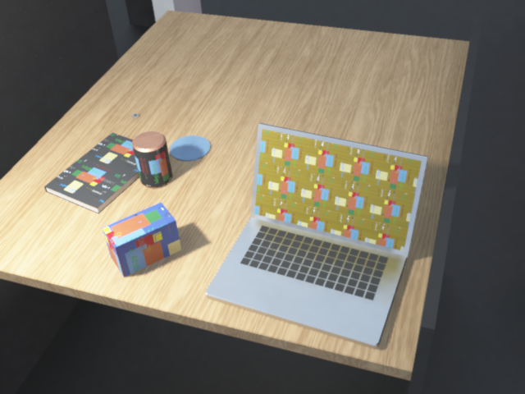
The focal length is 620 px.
Tell me the distance from the viewpoint to the box seen at (142,239).
A) 1.18 metres
B) 0.27 metres
C) 0.57 metres
Answer:
A
What depth does the camera see the can seen at (152,159) at?
A) 7.12 metres
B) 1.35 metres
C) 4.09 metres
D) 2.35 metres
Answer:
B
What's the depth of the coaster seen at (189,148) in this frame?
A) 3.07 metres
B) 2.15 metres
C) 4.37 metres
D) 1.51 metres
Answer:
D
What's the distance between the book seen at (98,175) and the can seen at (152,159)?
A) 0.16 metres
B) 0.09 metres
Answer:
A
So how far away from us is pixel (151,238) in this picture?
A) 1.70 metres
B) 1.19 metres
C) 2.42 metres
Answer:
B
